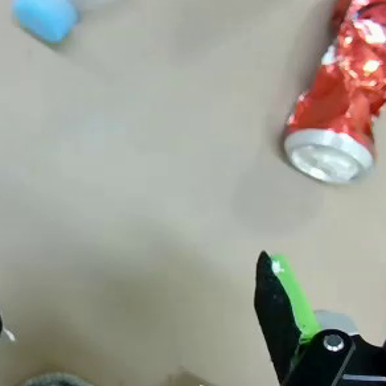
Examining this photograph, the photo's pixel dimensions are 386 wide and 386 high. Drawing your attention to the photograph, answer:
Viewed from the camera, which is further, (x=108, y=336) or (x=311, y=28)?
(x=311, y=28)

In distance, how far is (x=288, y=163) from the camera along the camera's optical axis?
28.3 centimetres

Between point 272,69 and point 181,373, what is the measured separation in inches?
7.26

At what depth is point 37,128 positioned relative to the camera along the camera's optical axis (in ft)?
0.791

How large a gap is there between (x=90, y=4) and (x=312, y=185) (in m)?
0.165

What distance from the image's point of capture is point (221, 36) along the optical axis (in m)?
0.274

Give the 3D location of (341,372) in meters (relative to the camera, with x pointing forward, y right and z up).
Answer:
(0.095, 0.033, -0.038)

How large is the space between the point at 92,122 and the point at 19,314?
0.109 m

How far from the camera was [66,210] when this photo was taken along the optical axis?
0.244m

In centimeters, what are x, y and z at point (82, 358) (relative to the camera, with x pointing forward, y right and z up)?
(24.4, -5.6, -9.0)

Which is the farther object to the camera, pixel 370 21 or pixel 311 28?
pixel 311 28

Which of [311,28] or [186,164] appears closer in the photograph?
[186,164]

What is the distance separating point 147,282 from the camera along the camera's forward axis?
0.256m

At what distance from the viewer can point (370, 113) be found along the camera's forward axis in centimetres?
25.4

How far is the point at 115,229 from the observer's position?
0.251 meters

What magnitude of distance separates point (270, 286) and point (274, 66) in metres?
0.181

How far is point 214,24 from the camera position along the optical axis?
0.274m

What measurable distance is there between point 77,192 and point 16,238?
0.132 feet

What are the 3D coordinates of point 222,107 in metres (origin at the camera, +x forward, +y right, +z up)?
(0.272, 0.018, 0.048)

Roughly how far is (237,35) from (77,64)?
0.320 feet

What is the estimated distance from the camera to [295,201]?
28.4 cm
